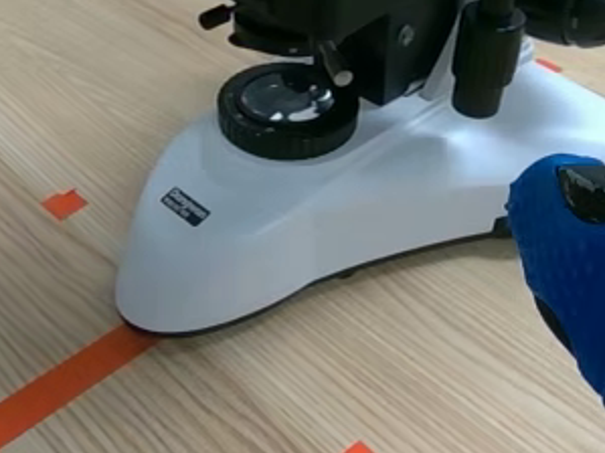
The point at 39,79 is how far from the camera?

20.6 inches

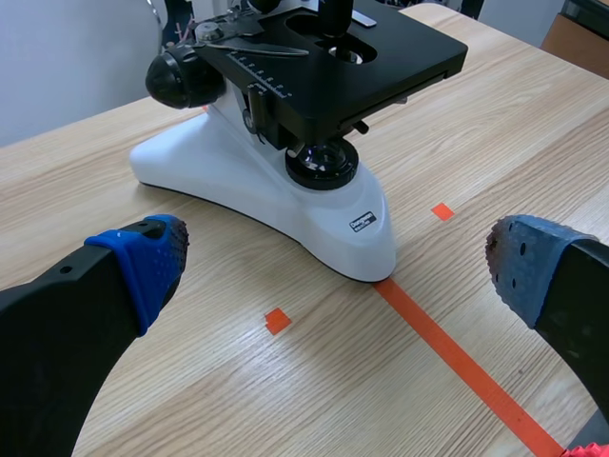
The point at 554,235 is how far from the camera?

3.4 inches

